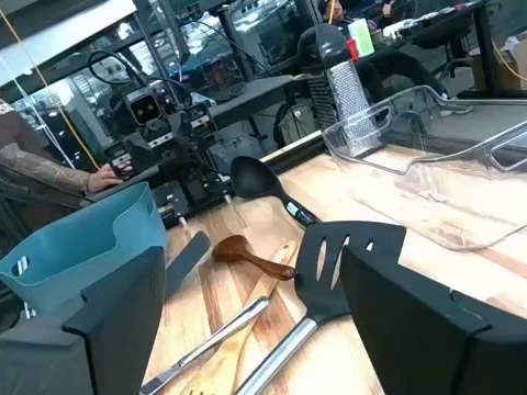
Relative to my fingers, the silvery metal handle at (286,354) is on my right.
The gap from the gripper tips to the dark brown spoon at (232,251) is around four hundred ten millimetres.
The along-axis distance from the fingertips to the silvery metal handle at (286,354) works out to one hundred forty-six millimetres.
